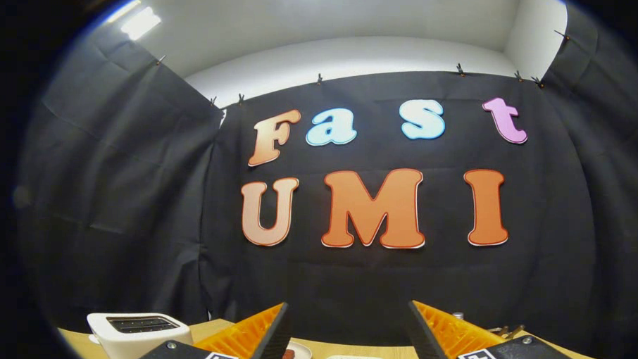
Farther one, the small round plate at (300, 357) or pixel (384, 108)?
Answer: Pixel (384, 108) is further away.
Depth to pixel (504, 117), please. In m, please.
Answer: 0.788m from the camera.
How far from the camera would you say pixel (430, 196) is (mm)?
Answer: Depth: 776mm.
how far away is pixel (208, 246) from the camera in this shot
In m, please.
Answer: Estimated at 1.101m.
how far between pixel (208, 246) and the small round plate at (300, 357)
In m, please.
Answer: I'd say 0.867m.
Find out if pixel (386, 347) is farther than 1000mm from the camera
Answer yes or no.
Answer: no
